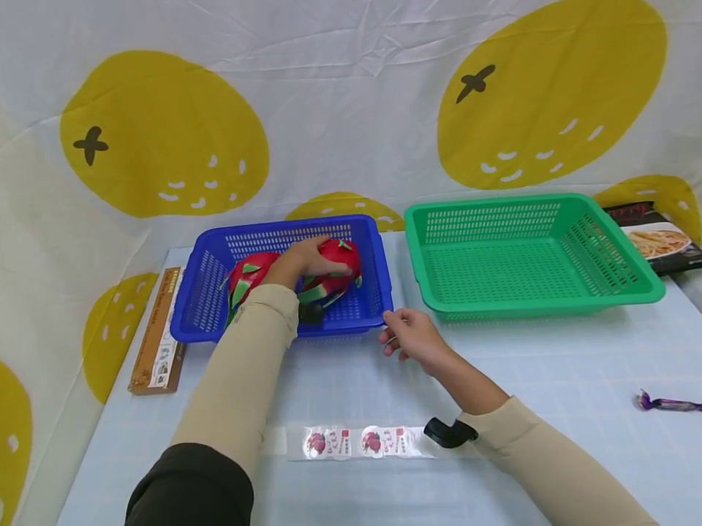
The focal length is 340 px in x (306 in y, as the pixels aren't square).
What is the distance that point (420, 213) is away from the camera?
0.676 metres

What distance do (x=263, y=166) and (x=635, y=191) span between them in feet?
2.406

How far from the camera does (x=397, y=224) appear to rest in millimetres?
743

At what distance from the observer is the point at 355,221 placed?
2.176 feet

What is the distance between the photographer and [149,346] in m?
0.575

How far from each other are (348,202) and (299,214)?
11.0 centimetres

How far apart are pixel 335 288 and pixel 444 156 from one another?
0.333m

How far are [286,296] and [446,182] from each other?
436 mm

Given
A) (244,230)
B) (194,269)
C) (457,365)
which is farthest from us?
(244,230)

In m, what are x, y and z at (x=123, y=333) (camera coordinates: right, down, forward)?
(-0.421, 0.145, 0.606)

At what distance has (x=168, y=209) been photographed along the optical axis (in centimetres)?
68.7

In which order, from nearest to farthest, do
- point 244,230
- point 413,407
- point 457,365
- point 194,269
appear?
1. point 457,365
2. point 413,407
3. point 194,269
4. point 244,230

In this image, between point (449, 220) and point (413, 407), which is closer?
point (413, 407)

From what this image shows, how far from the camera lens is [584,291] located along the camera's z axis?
2.073ft

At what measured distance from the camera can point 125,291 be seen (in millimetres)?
624

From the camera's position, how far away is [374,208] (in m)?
0.718

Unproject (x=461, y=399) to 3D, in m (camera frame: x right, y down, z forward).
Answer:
(0.132, 0.181, 0.413)

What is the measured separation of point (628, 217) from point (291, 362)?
70.8cm

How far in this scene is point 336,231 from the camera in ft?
2.189

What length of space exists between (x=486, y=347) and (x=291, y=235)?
0.420 metres

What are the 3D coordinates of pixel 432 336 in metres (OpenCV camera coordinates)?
(0.106, 0.108, 0.452)

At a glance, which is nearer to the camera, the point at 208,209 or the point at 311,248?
the point at 311,248

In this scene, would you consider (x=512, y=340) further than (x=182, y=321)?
Yes
